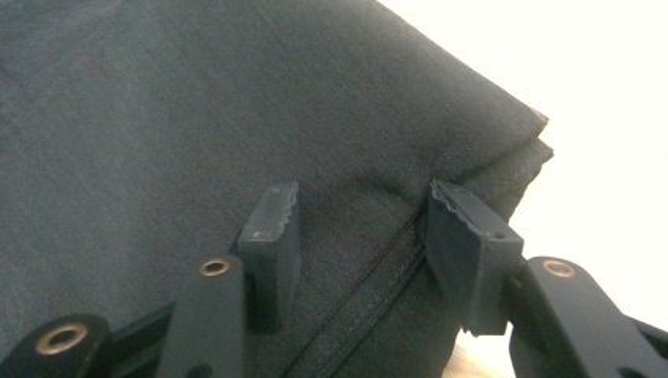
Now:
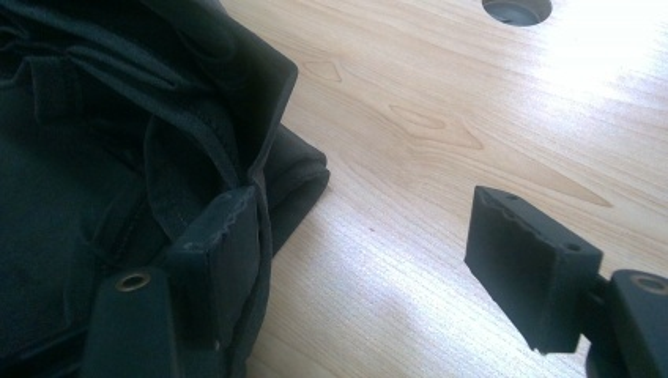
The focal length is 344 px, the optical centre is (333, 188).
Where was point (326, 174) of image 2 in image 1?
moved
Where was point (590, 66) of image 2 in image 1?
out of view
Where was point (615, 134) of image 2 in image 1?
out of view
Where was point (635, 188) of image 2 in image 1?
out of view
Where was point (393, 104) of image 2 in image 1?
out of view
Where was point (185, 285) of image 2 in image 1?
on the gripper
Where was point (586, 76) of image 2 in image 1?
out of view
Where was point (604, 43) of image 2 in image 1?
out of view
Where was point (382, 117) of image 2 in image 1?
out of view
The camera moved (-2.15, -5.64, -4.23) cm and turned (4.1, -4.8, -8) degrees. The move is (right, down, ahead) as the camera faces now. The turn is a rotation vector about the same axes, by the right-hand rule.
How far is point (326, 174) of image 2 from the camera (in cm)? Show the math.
In image 1: it moved, so can't triangulate
Depth ≈ 19.1 cm
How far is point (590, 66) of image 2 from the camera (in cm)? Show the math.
In image 1: out of view, so can't triangulate
Depth ≈ 22.7 cm
